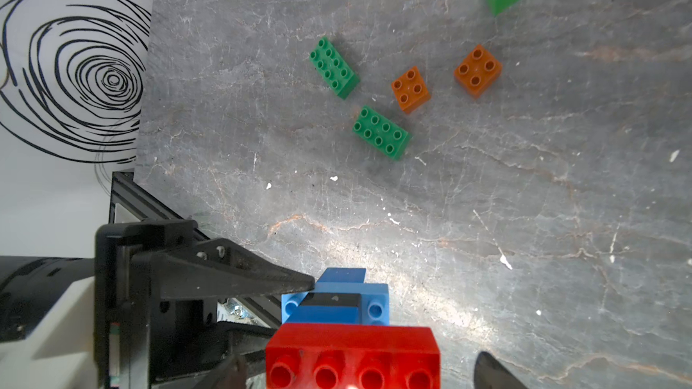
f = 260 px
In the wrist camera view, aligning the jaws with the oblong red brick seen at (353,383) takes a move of 0.3 cm left and 0.5 cm down.
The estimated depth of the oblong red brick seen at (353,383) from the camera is 9.5 cm.
